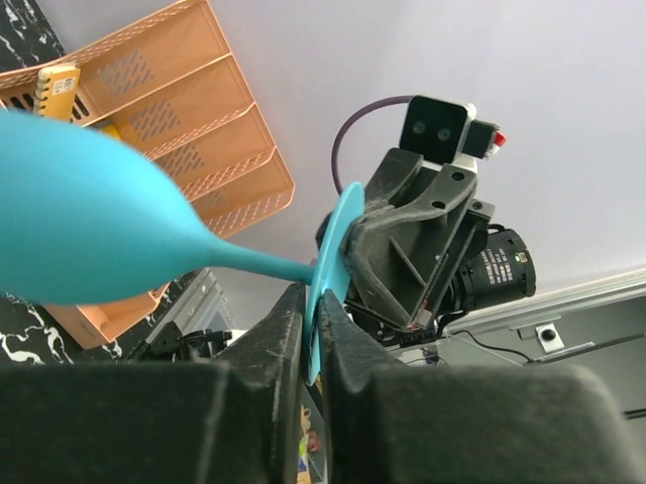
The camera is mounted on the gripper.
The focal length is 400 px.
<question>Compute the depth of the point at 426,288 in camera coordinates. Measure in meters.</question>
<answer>0.213</answer>
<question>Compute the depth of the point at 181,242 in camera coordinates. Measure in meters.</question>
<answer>0.145</answer>
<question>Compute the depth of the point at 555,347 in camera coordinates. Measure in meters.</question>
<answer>0.757</answer>
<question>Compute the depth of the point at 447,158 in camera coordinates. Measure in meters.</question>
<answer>0.268</answer>
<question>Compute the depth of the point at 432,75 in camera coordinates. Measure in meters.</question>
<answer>0.636</answer>
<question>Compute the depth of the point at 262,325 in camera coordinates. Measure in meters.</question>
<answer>0.102</answer>
